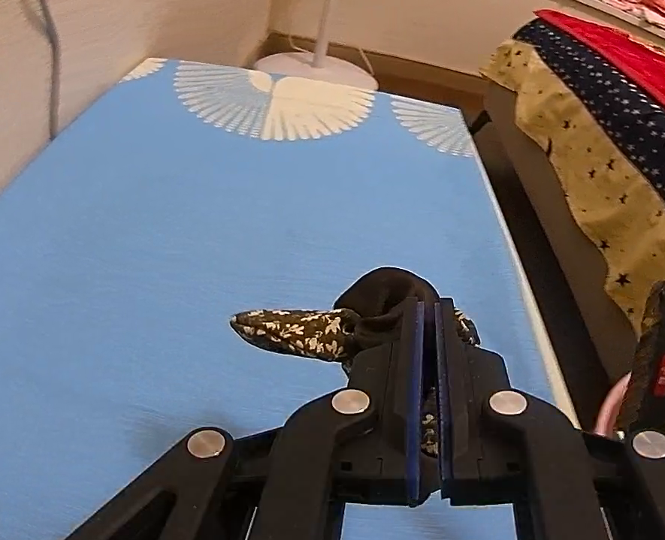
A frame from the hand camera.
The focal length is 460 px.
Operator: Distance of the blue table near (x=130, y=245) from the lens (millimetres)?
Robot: Roughly 334 mm
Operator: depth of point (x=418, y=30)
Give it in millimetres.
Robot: Roughly 1412 mm
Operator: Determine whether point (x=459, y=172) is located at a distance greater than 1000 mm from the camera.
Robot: No
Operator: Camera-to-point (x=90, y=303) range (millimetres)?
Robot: Roughly 290 mm
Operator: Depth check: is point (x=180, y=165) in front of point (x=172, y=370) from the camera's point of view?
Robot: No
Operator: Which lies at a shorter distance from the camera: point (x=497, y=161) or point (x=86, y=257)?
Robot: Point (x=86, y=257)
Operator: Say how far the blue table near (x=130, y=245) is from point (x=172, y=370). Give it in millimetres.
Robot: Roughly 115 mm
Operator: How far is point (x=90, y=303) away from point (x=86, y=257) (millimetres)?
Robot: Roughly 44 mm
